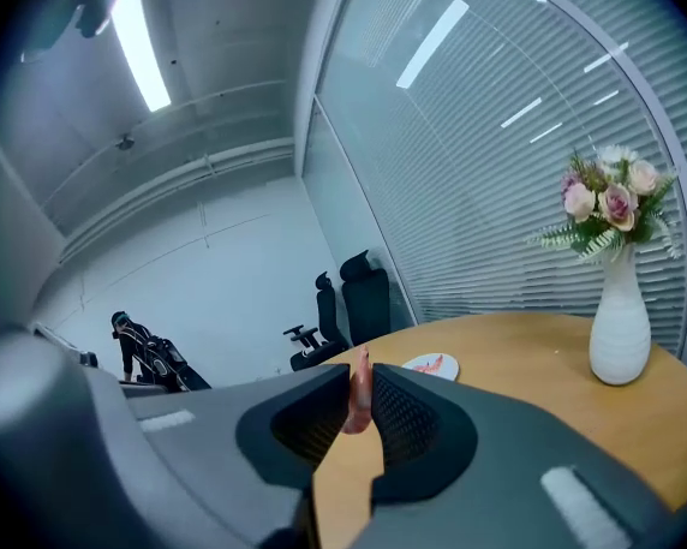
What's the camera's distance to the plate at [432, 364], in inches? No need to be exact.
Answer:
Approx. 15 in
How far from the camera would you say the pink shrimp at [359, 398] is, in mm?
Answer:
Approx. 102 mm
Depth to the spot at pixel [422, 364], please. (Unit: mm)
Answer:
Approx. 406 mm
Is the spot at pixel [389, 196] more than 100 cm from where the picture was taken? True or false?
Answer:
False
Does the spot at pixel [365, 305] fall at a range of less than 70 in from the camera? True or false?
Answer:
True
